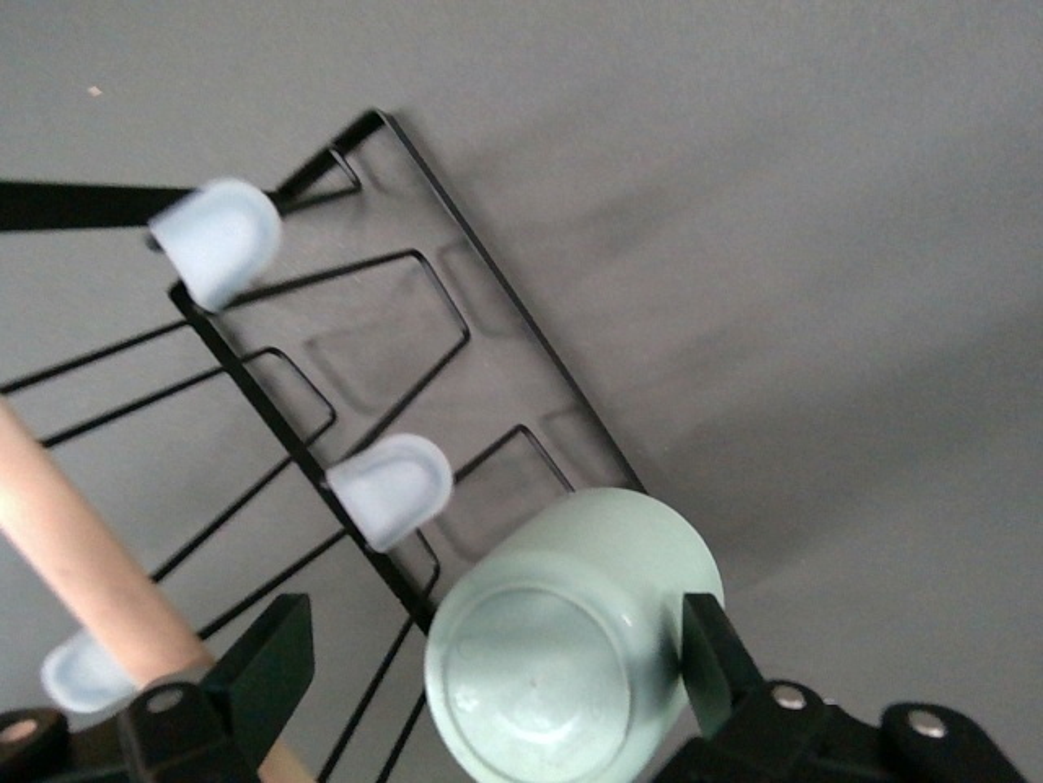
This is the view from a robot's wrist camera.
the blue-capped prong at (x=393, y=486) measured width ... 2.5 centimetres
viewer distance to the upside-down pale green cup at (x=572, y=653) ... 14.4 centimetres
